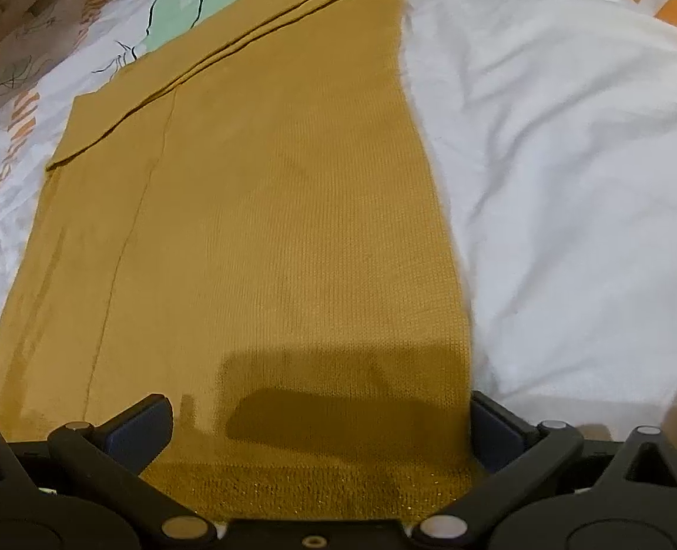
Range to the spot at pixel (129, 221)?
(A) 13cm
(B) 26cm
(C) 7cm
B
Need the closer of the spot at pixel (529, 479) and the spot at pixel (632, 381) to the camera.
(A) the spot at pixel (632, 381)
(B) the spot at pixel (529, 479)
B
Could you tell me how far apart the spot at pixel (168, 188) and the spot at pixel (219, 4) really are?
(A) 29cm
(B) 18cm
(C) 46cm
A
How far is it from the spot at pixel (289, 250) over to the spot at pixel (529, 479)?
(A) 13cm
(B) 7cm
A
